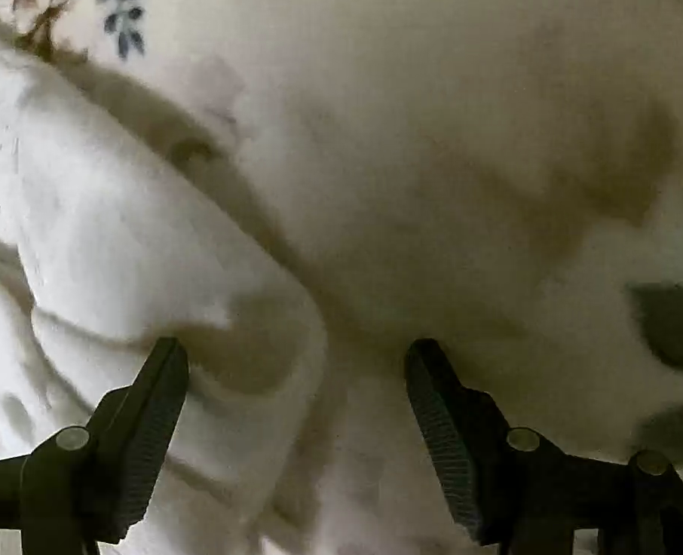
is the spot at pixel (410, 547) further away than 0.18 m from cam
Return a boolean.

false

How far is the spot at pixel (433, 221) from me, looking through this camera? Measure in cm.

10.4 cm

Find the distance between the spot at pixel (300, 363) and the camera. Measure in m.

0.131 m

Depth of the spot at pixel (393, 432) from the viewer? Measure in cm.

13.1 cm

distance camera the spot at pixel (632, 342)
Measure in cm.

9.0 cm

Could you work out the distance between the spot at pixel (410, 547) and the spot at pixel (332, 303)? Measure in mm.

97 mm

